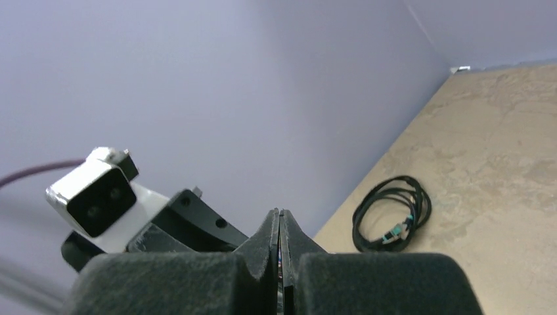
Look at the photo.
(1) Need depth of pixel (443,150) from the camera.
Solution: 23.0 in from the camera.
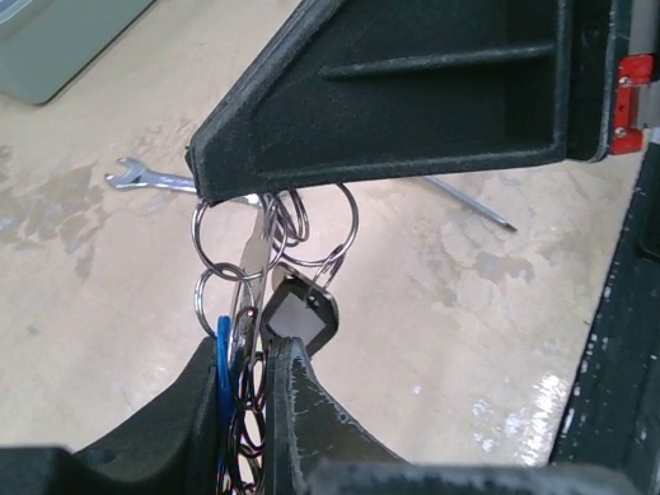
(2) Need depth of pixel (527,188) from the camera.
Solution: 19.5 in from the camera.
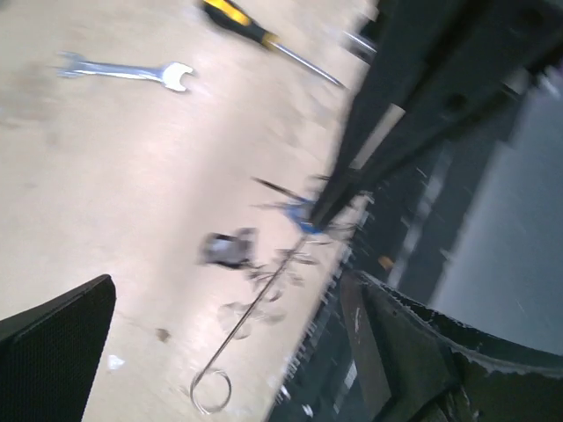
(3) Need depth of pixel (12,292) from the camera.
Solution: 16.5 in from the camera.
